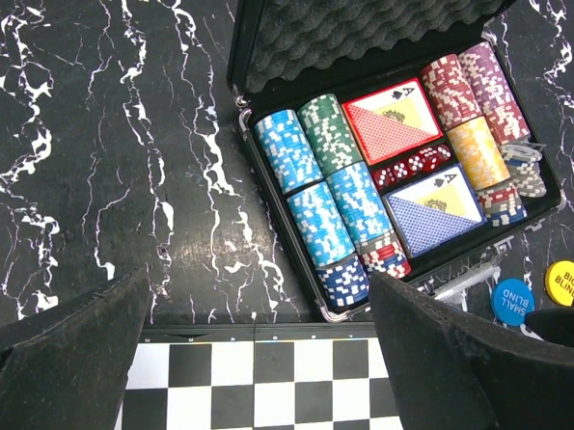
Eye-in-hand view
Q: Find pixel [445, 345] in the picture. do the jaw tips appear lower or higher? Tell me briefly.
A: The jaw tips are higher in the picture.
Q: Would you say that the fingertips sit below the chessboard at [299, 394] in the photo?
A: No.
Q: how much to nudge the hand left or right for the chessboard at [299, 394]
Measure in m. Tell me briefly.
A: 0.034 metres right to line up with the chessboard.
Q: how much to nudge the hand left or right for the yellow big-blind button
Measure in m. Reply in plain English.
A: 0.338 metres right to line up with the yellow big-blind button.
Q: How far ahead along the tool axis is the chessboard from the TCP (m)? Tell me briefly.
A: About 0.022 metres along the axis.
